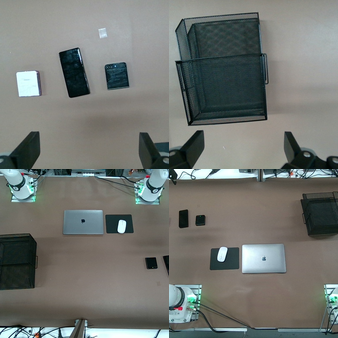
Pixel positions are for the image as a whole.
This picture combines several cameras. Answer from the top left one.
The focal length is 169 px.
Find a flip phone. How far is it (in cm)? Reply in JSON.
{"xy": [116, 76], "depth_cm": 55.1}
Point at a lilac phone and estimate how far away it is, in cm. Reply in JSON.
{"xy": [29, 84], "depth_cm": 56.6}
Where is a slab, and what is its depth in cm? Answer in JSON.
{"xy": [73, 72], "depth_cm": 55.8}
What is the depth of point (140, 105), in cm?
55.4
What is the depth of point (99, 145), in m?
0.573
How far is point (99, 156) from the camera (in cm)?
57.5
